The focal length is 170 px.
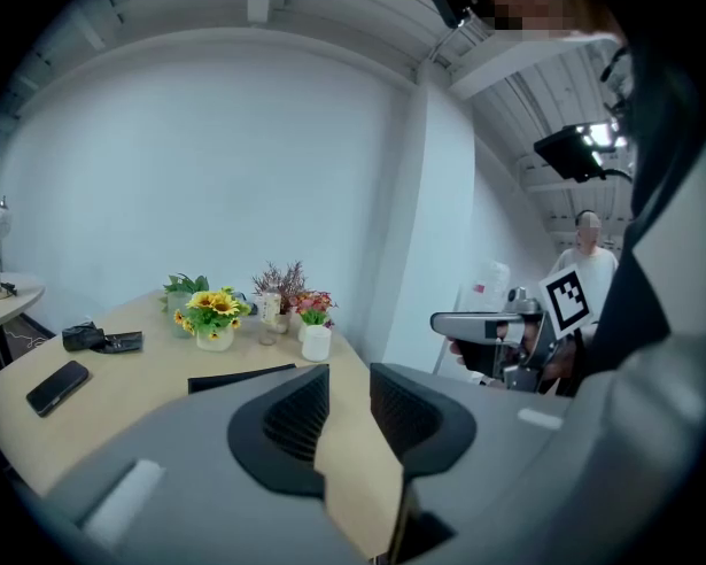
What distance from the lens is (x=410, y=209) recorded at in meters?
0.944

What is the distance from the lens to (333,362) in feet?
1.731

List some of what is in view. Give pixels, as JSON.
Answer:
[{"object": "container", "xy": [241, 380]}]

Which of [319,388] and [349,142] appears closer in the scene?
[319,388]

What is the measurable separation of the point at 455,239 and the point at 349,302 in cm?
80.5

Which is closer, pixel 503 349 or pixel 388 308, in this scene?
pixel 503 349

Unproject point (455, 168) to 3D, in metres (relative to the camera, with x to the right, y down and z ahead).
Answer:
(0.700, -0.782, 0.967)

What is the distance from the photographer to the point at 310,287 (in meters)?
1.001

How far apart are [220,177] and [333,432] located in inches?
46.64

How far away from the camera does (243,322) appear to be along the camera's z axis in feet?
2.085

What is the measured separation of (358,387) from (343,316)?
688 mm

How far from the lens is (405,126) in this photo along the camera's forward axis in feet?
3.437

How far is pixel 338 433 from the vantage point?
0.896 ft

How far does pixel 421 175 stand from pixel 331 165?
53.6cm

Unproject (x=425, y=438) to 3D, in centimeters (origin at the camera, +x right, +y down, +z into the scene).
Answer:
(3.4, 7.2, 6.1)

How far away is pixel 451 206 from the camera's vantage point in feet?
3.230

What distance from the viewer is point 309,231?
94.7 cm
